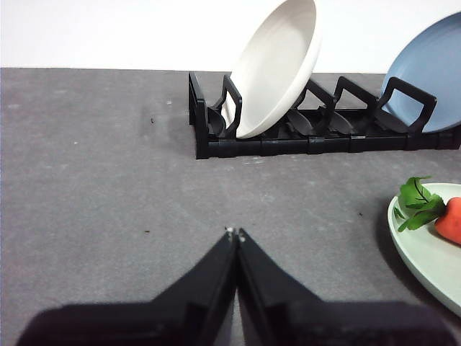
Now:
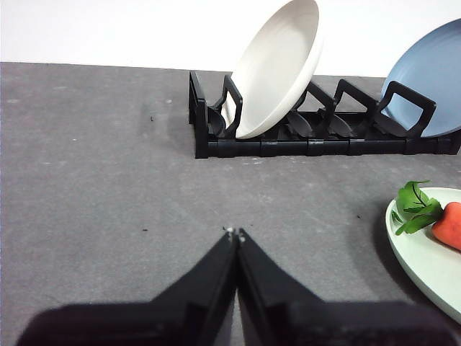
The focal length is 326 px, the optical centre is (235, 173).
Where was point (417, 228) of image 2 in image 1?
[420, 224]
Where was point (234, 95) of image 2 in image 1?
[233, 95]
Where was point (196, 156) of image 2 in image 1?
[197, 157]
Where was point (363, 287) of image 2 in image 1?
[366, 284]
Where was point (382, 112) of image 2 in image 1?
[383, 108]
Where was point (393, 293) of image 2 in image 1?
[396, 290]
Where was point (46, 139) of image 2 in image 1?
[47, 143]
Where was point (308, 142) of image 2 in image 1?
[309, 140]
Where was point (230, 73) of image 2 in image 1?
[229, 72]
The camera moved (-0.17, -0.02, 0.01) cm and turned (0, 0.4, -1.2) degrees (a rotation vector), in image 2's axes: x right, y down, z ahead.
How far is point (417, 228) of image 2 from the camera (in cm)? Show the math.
Match in image 1: (420, 224)
Lens distortion: small
Corrected for the turn = (420, 224) rotated by (0, -0.4, 1.2) degrees = (416, 228)
Parallax in x = 416 - 417 = -1 px, too small to triangulate
Depth by eye ≈ 32.6 cm
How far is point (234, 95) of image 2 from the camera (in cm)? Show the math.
Match in image 1: (233, 95)
Lens distortion: small
Corrected for the turn = (233, 95) rotated by (0, -0.4, 1.2) degrees = (232, 95)
Parallax in x = 232 - 234 = -2 px, too small to triangulate
Depth by eye ≈ 42.2 cm
